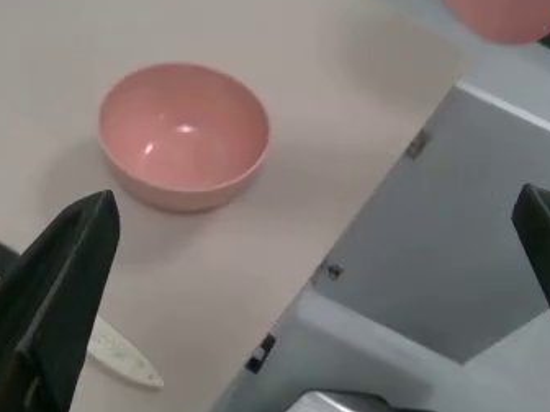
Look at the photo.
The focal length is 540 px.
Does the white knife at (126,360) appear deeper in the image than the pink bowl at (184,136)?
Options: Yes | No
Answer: No
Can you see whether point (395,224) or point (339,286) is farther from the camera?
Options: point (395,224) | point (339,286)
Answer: point (339,286)
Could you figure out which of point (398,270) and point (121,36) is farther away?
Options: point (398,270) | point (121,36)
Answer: point (398,270)
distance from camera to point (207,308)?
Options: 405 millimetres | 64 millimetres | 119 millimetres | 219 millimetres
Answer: 405 millimetres
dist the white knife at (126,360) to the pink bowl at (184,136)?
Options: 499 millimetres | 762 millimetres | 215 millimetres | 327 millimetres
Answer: 215 millimetres
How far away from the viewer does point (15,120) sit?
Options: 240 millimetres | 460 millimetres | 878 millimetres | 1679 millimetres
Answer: 460 millimetres
